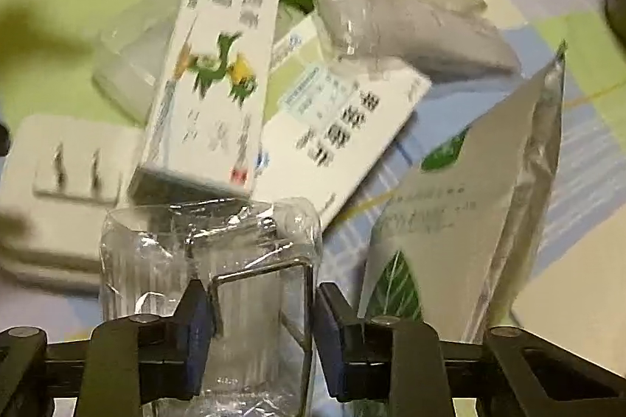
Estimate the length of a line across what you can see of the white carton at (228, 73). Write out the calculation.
Real span ~ 3.7 cm
Edge pixels: (165, 58), (265, 83)
Span in the image = sqrt((265 - 165)**2 + (83 - 58)**2) = 103 px
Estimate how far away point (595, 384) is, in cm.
6.7
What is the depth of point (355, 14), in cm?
25.5
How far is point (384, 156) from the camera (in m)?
0.267
